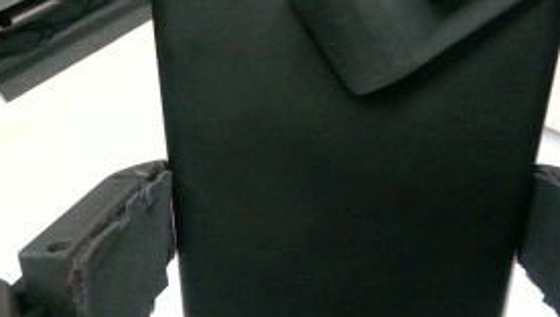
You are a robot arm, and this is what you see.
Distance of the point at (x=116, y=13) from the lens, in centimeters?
188.9 centimeters.

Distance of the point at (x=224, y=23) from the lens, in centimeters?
8.2 centimeters.

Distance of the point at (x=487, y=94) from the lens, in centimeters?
7.4 centimeters.

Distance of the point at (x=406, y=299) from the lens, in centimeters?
10.0 centimeters.

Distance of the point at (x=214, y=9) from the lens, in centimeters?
8.1 centimeters.

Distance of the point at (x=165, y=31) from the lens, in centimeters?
8.5 centimeters.

